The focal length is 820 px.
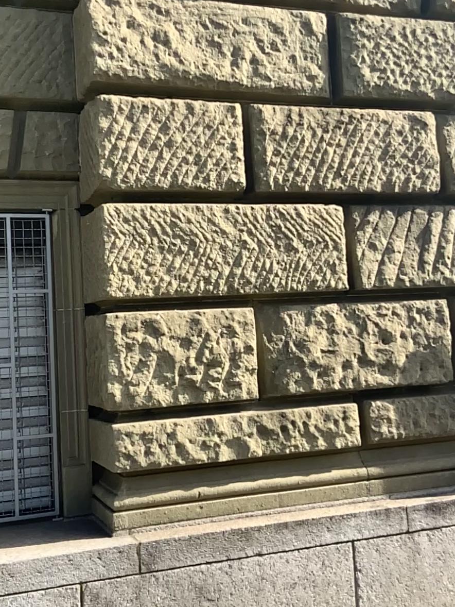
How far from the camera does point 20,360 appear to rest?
13.7 feet

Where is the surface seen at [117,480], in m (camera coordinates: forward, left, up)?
(3.78, 0.50, -0.81)

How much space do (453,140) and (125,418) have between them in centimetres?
233

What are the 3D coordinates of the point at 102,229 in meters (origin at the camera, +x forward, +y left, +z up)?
(3.74, 0.57, 0.34)

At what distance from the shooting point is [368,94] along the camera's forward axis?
14.2 feet

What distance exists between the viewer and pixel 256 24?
163 inches

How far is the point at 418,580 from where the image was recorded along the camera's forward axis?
4.06m

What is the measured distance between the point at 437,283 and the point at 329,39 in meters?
1.40

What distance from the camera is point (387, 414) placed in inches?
166

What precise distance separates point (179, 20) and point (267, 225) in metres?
1.09

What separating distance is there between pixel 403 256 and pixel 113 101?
1.69 meters

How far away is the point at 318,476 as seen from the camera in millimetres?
4055

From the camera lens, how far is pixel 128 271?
12.4 feet

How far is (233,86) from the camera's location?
4.04 m

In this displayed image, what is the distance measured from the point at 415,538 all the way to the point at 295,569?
660 mm

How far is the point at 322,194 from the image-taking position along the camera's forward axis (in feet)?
13.7

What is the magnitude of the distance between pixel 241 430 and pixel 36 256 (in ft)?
4.53

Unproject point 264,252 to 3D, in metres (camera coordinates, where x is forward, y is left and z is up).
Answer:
(4.02, -0.18, 0.25)
